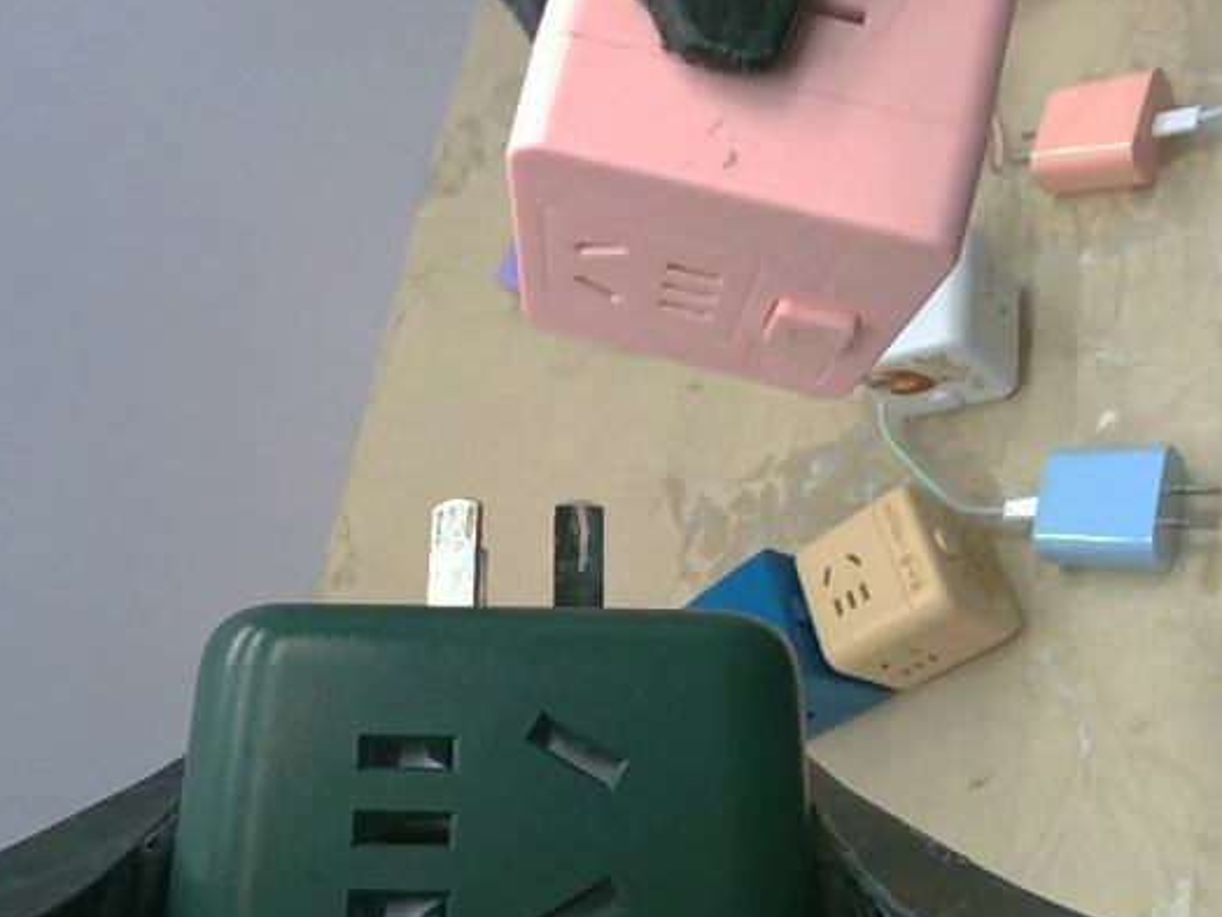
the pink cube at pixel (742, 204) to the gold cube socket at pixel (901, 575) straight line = 26.8 centimetres.
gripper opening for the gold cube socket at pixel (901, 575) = 7.9 centimetres.
